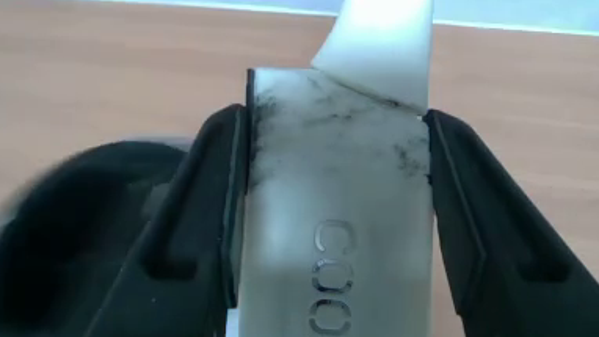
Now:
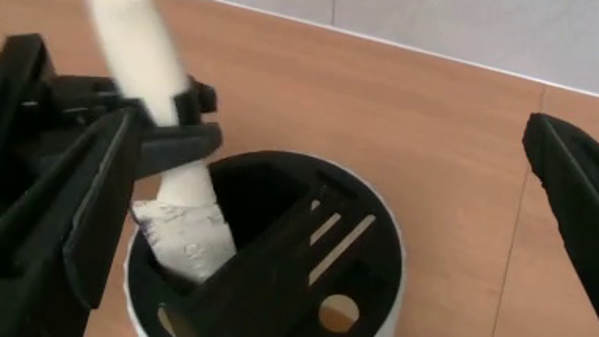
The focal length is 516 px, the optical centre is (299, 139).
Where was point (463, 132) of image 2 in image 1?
hidden
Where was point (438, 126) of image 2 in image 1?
hidden
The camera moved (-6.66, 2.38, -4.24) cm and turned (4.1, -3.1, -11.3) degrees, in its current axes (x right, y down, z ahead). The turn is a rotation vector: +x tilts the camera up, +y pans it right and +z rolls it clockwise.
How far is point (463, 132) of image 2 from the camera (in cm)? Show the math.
Match in image 1: hidden, so can't triangulate
Depth by eye: about 63.8 cm
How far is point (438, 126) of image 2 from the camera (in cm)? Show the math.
Match in image 1: hidden, so can't triangulate
Depth by eye: about 64.7 cm
